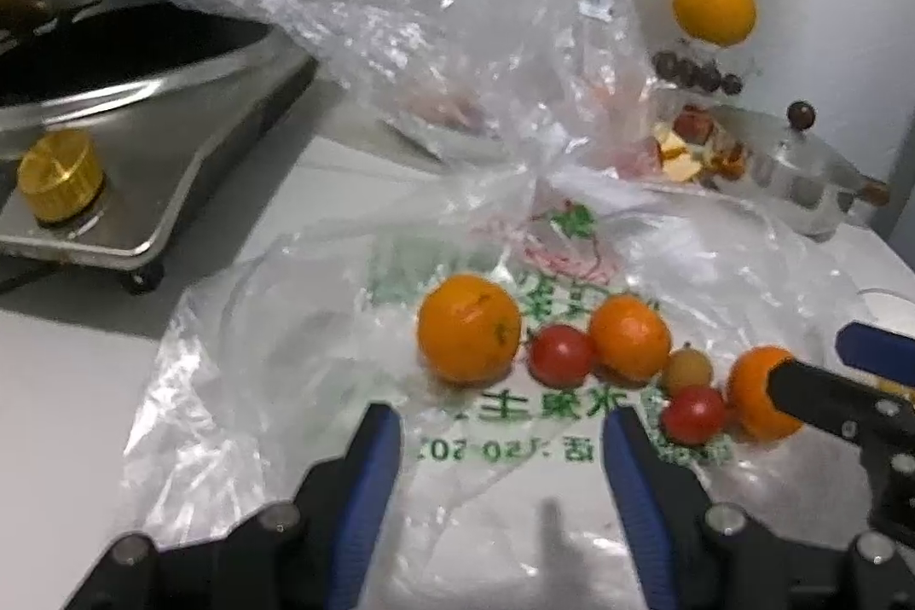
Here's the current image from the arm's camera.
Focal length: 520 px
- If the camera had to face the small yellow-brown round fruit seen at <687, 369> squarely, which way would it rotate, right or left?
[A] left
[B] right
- [B]
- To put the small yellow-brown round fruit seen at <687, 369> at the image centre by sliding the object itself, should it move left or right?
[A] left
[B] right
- [A]
